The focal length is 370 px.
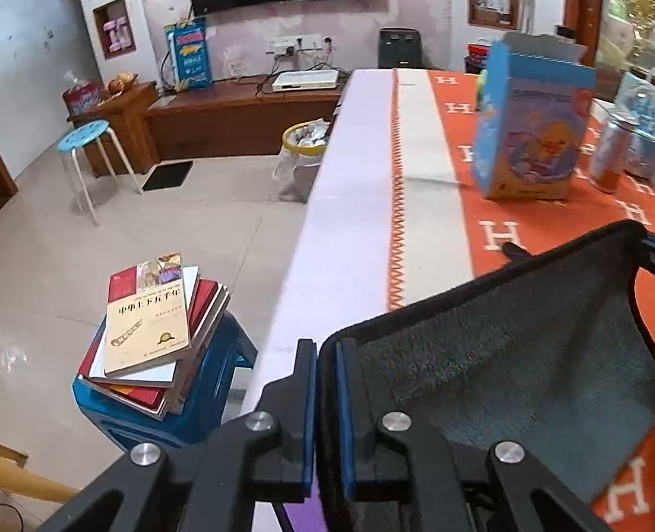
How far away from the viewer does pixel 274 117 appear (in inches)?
70.85

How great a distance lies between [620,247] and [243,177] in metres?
1.85

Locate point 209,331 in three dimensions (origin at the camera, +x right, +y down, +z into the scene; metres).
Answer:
(-0.194, 0.108, 0.574)

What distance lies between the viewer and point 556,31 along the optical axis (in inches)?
13.82

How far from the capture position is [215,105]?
5.892 feet

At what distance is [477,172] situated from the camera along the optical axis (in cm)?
40.4

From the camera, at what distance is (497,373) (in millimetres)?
154

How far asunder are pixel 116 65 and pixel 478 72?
220.4 cm

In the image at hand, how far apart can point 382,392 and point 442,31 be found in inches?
83.02

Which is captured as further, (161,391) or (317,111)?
(317,111)

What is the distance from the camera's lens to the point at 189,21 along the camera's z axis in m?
1.72

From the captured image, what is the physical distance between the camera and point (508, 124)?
31.9 centimetres

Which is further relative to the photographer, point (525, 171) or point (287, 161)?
point (287, 161)

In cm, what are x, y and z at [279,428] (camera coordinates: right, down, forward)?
(-1.0, 3.5, 7.3)

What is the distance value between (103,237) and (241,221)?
75.7cm

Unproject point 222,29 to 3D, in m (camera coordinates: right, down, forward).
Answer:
(-0.621, -1.415, 1.786)

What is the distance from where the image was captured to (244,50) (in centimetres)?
188.0

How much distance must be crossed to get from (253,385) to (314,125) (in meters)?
1.46

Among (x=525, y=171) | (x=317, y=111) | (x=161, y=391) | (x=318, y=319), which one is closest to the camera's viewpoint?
(x=318, y=319)

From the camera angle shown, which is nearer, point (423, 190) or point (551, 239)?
point (551, 239)

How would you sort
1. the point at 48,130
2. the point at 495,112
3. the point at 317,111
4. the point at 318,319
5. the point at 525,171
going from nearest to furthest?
the point at 318,319
the point at 495,112
the point at 525,171
the point at 317,111
the point at 48,130

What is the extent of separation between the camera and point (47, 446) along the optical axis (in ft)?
2.86

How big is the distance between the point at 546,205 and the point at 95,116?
224.3 cm
